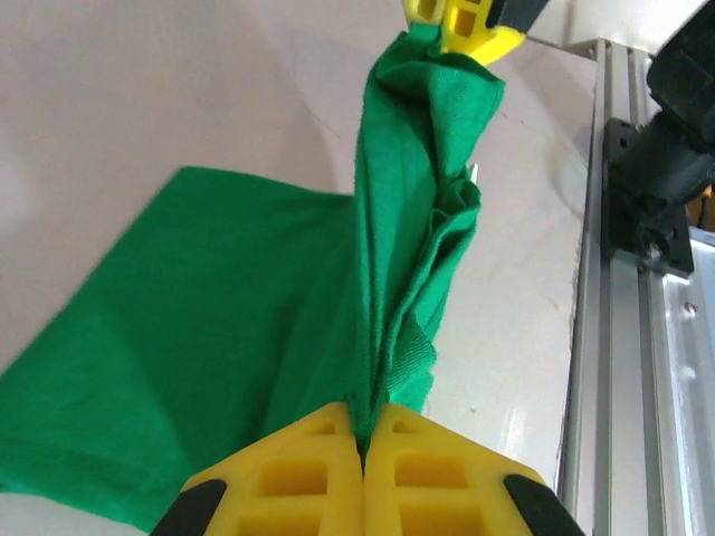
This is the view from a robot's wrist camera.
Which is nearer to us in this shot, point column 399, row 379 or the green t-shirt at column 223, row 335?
point column 399, row 379
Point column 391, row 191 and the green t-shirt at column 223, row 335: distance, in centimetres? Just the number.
17.7
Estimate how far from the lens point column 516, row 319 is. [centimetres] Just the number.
30.1
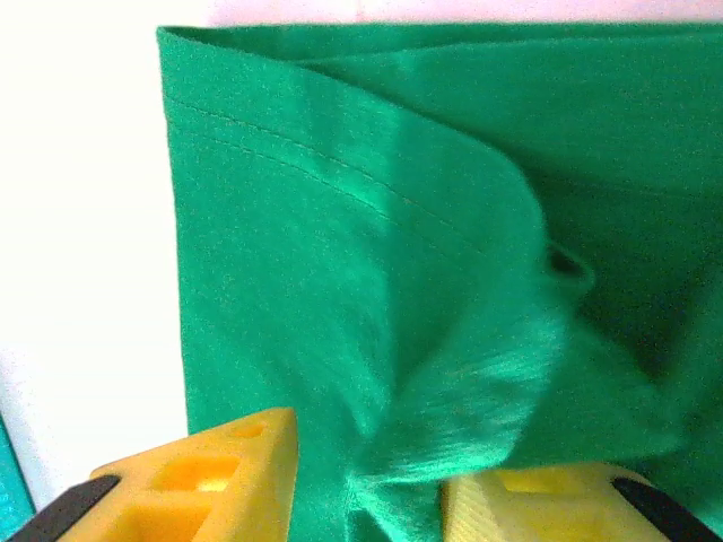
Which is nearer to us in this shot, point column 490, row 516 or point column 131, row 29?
point column 490, row 516
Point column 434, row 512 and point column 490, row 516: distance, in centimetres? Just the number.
2.9
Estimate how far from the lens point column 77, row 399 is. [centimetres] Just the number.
24.7
